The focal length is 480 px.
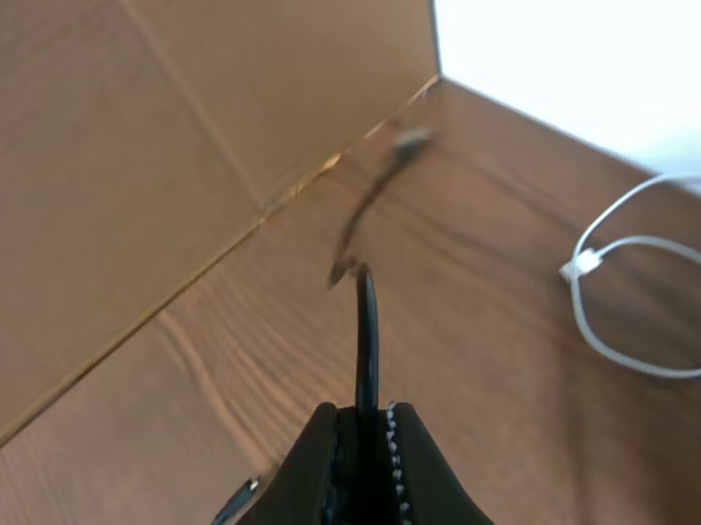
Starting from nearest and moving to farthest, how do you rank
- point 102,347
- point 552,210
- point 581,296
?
point 581,296 < point 552,210 < point 102,347

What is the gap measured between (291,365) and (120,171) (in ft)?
0.58

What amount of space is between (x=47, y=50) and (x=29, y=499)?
11.83 inches

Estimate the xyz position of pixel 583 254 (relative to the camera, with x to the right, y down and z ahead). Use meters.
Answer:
(0.167, -0.006, 0.334)

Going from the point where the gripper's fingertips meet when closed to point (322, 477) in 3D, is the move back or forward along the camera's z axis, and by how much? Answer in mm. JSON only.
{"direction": "back", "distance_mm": 30}

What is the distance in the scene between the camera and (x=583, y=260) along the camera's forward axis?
33.1cm

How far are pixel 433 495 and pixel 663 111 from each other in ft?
1.15

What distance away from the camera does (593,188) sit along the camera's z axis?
363 mm

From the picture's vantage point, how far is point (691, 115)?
11.77 inches

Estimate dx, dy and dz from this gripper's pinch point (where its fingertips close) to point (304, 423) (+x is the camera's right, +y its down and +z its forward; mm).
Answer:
(-33, 75, 226)

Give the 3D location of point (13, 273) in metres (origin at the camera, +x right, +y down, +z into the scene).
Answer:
(-0.215, 0.007, 0.308)

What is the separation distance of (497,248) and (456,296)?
0.166ft

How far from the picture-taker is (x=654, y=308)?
304 mm

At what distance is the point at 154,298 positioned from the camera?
1.300 feet

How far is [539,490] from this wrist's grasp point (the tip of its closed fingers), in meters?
0.22

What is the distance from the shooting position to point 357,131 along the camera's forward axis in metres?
0.44

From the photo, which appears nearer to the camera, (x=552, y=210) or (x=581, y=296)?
(x=581, y=296)

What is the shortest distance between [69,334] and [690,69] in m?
0.46

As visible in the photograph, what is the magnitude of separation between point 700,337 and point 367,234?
0.793ft

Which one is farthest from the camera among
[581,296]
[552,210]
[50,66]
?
[552,210]

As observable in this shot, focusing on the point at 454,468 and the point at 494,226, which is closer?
the point at 454,468

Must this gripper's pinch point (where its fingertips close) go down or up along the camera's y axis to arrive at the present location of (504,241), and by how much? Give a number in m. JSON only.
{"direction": "up", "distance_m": 0.050}

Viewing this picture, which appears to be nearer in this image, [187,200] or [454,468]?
[454,468]

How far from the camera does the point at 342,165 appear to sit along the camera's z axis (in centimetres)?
44.1

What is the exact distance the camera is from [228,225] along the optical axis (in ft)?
1.32

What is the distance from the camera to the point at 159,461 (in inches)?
13.04

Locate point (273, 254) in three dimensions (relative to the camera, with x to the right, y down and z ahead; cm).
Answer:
(-6.4, -0.7, 40.5)
